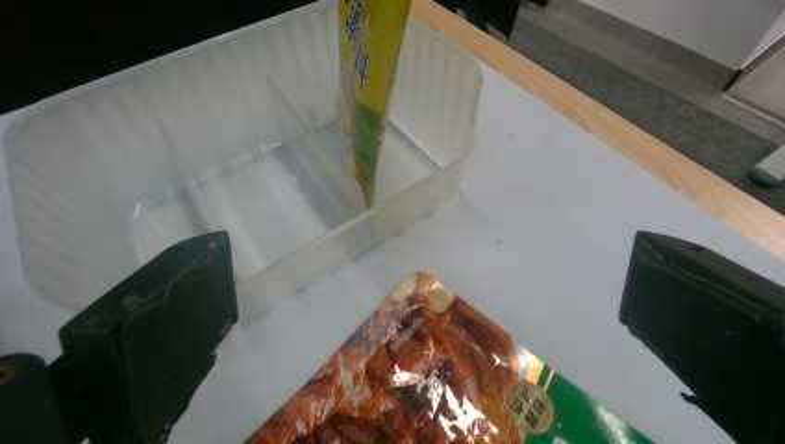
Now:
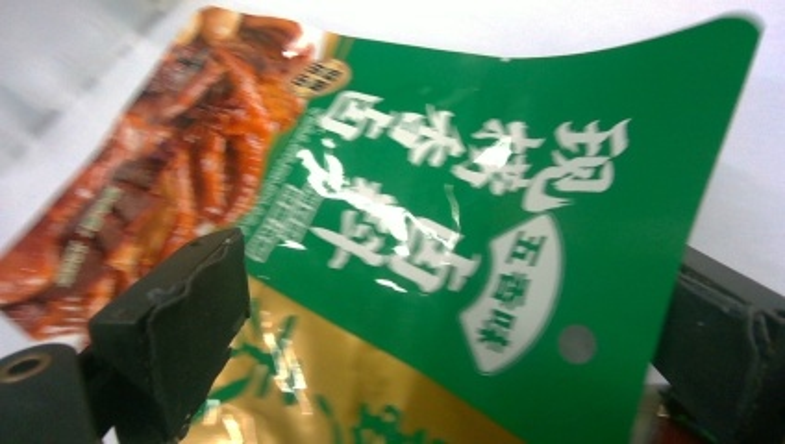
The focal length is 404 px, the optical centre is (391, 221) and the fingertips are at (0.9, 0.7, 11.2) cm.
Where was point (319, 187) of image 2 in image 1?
out of view
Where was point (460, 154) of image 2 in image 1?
out of view
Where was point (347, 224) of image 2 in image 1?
out of view
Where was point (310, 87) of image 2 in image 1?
[524, 417]
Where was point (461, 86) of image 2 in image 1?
out of view
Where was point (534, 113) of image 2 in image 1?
out of view
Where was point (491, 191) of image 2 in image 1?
out of view
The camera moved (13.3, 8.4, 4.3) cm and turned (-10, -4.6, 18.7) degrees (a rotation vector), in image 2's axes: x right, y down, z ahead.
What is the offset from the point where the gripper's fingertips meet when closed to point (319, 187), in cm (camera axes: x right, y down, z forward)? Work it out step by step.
In image 1: out of view, so can't triangulate
Estimated depth: about 13.3 cm
Right of the camera = (x - centre x) * depth / focal length = (319 - 391) * 13.3 / 404 = -2.4 cm
Down from the camera = (y - centre y) * depth / focal length = (187 - 221) * 13.3 / 404 = -1.1 cm
Offset = (right, down, depth) - fingertips = (-2.4, -1.1, 13.3) - (0.9, 0.7, 11.2) = (-3.3, -1.8, 2.1) cm
Between the fingers? no
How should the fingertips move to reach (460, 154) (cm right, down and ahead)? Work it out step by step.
In image 1: out of view, so can't triangulate
Estimated depth: about 12.6 cm
Right of the camera = (x - centre x) * depth / focal length = (460 - 391) * 12.6 / 404 = 2.2 cm
Down from the camera = (y - centre y) * depth / focal length = (154 - 221) * 12.6 / 404 = -2.1 cm
Offset = (right, down, depth) - fingertips = (2.2, -2.1, 12.6) - (0.9, 0.7, 11.2) = (1.3, -2.8, 1.4) cm
Between the fingers? no
